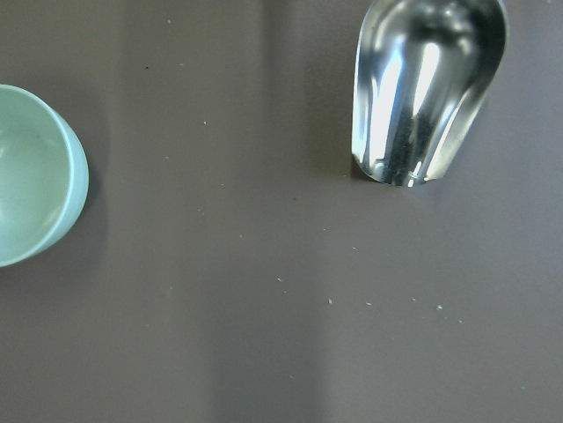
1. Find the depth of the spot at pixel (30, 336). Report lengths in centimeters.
34.6
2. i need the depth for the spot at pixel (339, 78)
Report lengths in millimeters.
320
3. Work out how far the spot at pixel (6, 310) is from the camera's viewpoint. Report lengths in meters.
0.350
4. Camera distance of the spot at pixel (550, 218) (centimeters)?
29.5
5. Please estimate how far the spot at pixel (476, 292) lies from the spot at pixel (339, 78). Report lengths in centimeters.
19.2
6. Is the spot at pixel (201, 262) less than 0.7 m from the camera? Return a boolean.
true
